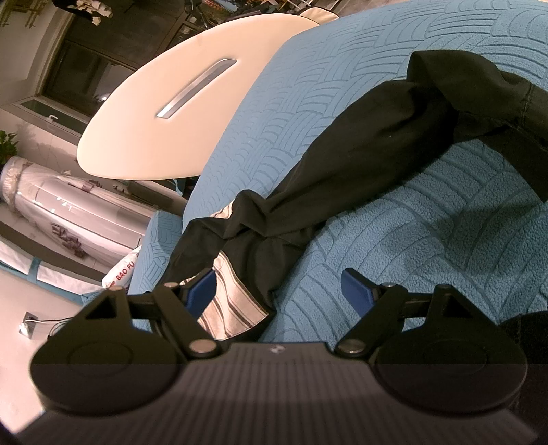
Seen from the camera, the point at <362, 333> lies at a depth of 7 cm.
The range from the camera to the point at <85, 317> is 6 cm.
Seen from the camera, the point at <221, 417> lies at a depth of 4 cm.
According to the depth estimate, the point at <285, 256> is 27 cm from the camera.
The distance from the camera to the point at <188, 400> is 4 cm.
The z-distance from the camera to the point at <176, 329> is 7 cm.
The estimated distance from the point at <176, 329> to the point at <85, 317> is 3 cm.
